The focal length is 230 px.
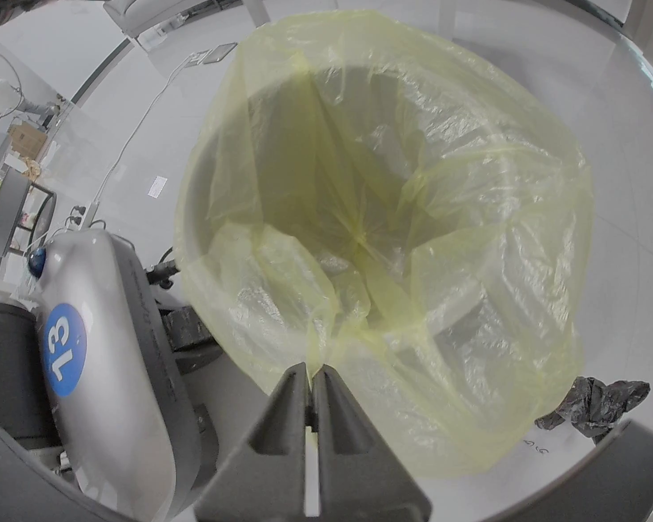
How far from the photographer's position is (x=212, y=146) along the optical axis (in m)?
0.145

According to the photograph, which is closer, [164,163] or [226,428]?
[226,428]

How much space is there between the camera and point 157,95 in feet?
2.300

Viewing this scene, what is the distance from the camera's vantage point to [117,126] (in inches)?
29.03

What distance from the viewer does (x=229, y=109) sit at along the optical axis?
0.146 metres

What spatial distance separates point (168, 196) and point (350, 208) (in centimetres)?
50.1

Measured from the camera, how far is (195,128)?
54.7 centimetres

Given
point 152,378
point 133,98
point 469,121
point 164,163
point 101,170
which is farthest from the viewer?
point 133,98

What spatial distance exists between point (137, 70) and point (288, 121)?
1899 mm

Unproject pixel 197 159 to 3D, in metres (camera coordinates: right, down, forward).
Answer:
(-0.092, -0.073, 0.141)

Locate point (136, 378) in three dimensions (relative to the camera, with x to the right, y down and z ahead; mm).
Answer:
(-165, 108, 152)

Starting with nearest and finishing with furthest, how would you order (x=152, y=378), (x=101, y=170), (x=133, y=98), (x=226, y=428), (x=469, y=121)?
(x=469, y=121)
(x=152, y=378)
(x=226, y=428)
(x=101, y=170)
(x=133, y=98)

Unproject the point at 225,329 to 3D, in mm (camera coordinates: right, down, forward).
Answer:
(-54, 37, 115)

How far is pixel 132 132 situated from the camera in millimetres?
661

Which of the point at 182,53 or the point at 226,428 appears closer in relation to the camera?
the point at 226,428

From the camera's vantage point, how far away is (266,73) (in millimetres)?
151

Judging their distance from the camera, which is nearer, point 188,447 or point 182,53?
point 188,447

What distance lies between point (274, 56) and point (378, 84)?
94 millimetres

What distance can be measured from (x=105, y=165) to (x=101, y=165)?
50 millimetres

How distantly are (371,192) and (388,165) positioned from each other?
4.5cm

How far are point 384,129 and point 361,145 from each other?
0.027 metres

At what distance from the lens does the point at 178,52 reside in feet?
2.713

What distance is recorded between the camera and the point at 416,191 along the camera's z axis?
0.625ft
